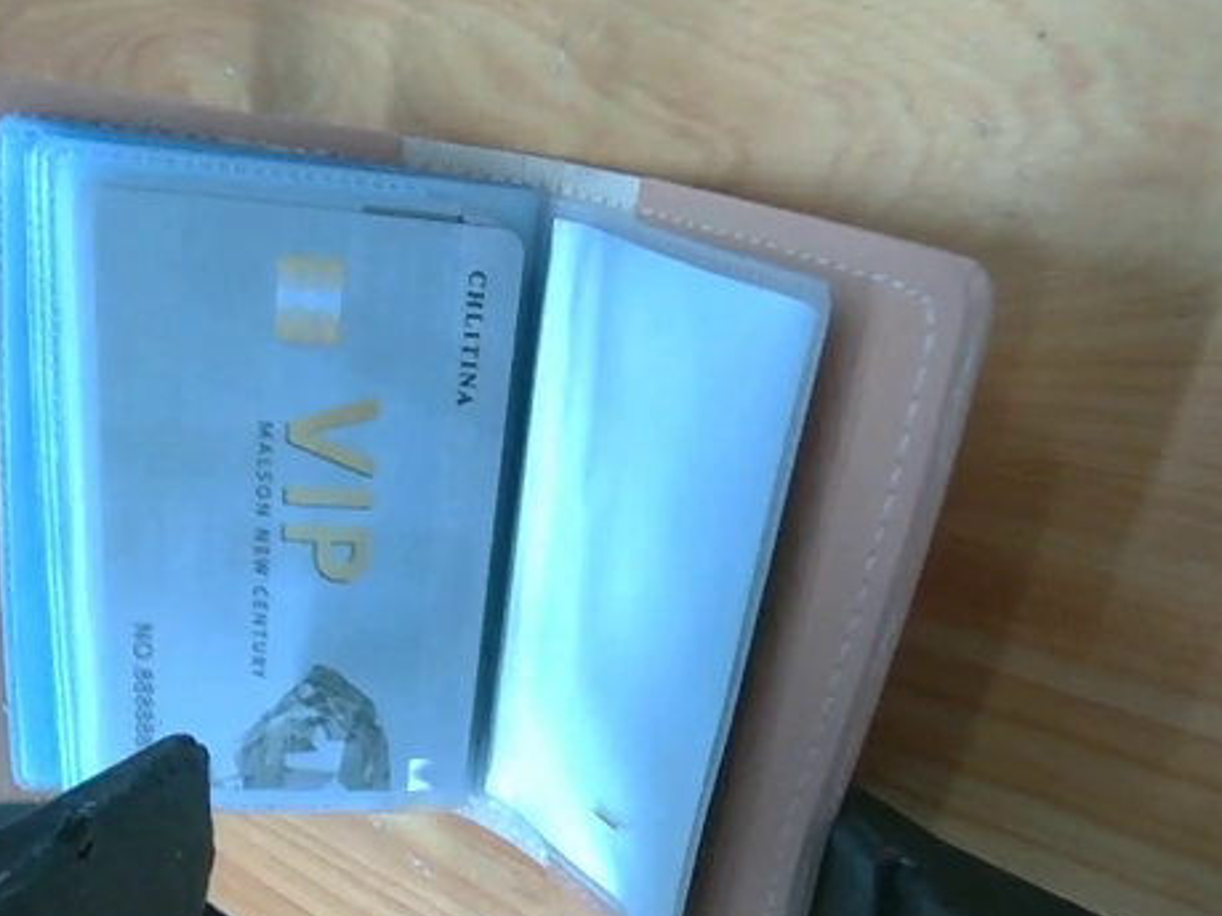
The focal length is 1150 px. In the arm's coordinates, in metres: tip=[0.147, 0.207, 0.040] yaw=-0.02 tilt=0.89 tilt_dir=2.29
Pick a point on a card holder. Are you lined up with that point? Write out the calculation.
Card holder: pixel (906, 294)
Where the gripper would land if it went straight down: (529, 746)
Gap right in the image ≈ 0.053 m
Gap up in the image ≈ 0.058 m
Image right, in the arm's axes = (cos(yaw), sin(yaw)) = (cos(-0.02), sin(-0.02)) = (1.000, -0.020)
Image up, in the arm's axes = (-sin(yaw), cos(yaw)) = (0.020, 1.000)
Move = gap right × image right + gap up × image up = 0.053 × (1.000, -0.020) + 0.058 × (0.020, 1.000) = (0.054, 0.057) m
Goal = tip + move = (0.147, 0.207) + (0.054, 0.057) = (0.201, 0.264) m
Distance to move = √(0.054² + 0.057²) = 0.079 m
Lined up (within 0.02 m)? 0.079 ≥ 0.02, so no
